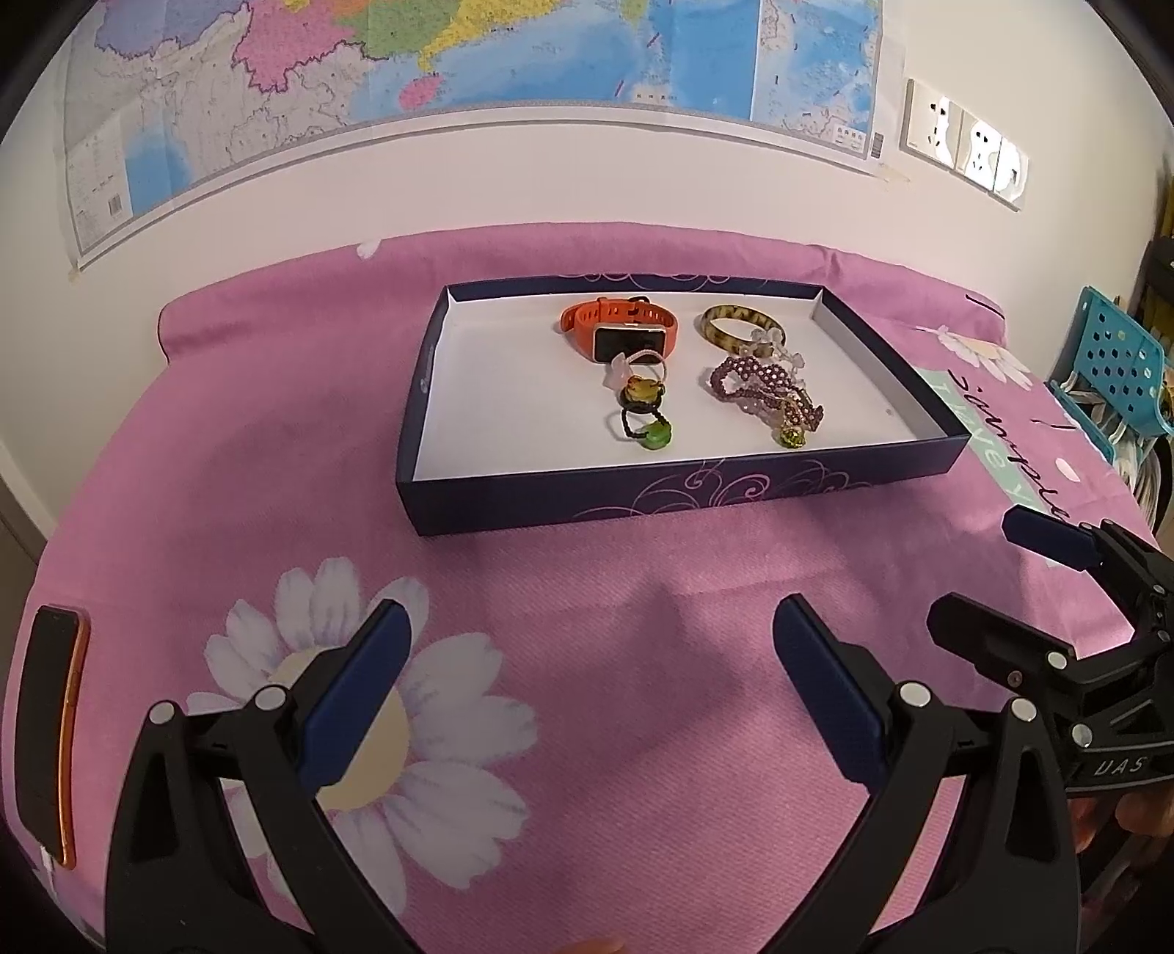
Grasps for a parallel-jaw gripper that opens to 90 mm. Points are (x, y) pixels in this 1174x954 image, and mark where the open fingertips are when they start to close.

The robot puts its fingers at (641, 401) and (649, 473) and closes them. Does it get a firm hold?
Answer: No

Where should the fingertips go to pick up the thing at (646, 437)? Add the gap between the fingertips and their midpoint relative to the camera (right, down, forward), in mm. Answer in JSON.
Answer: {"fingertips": [[607, 437], [683, 437]], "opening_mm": 38, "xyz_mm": [27, -18, 215]}

